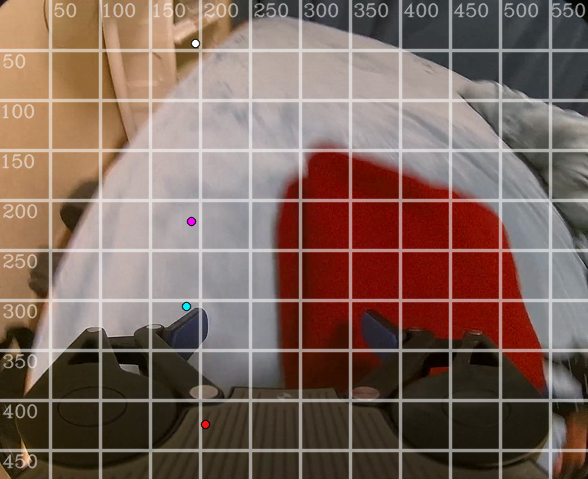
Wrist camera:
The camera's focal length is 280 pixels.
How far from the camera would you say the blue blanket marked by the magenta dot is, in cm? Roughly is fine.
28 cm
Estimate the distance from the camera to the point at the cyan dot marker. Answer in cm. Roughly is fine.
23 cm
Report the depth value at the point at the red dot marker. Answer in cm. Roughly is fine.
5 cm
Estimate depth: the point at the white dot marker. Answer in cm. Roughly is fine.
80 cm
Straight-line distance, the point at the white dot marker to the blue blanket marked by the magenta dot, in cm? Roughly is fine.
96 cm
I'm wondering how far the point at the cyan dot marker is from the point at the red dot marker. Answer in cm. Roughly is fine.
20 cm
